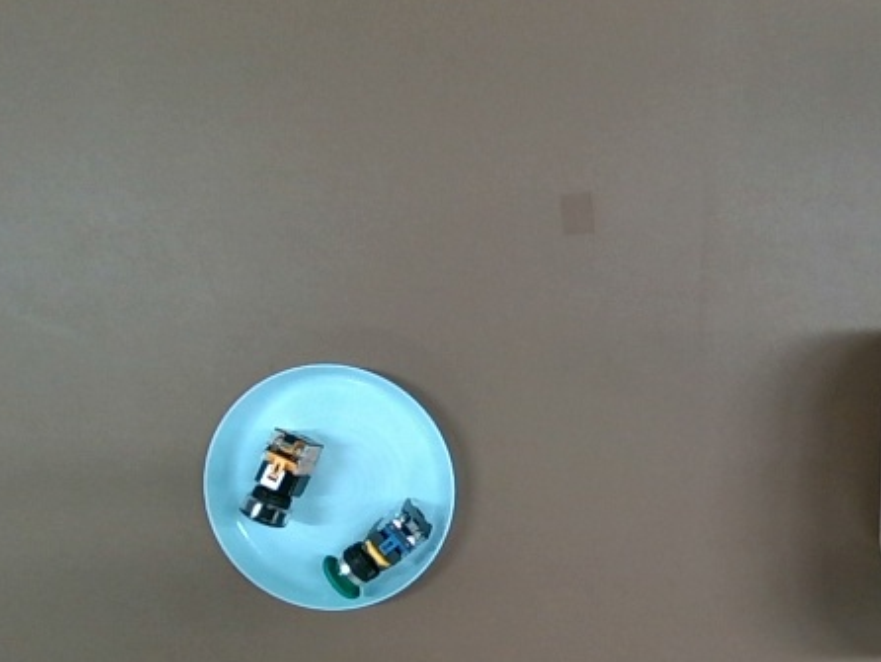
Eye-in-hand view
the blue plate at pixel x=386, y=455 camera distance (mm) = 579
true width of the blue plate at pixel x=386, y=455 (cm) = 18.4
